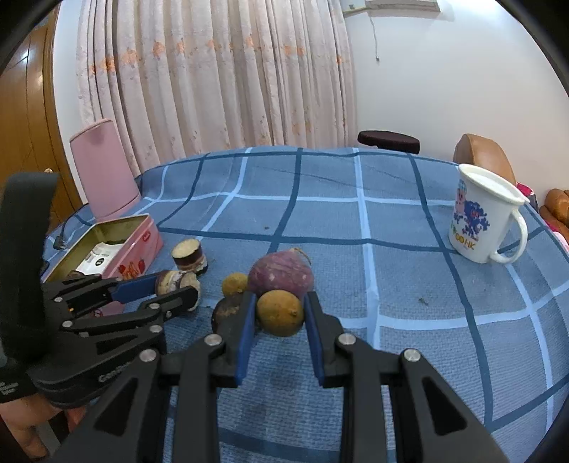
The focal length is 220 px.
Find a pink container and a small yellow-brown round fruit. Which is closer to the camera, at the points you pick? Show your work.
Pink container: pixel (104, 171), depth: about 33.9 cm
Small yellow-brown round fruit: pixel (280, 312), depth: about 10.7 cm
Compare the depths: 10.7 < 33.9
Closer: small yellow-brown round fruit
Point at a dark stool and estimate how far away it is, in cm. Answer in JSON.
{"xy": [388, 141], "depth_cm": 155.6}
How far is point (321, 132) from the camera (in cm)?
181.7
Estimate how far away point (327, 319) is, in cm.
9.2
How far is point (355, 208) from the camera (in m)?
0.29
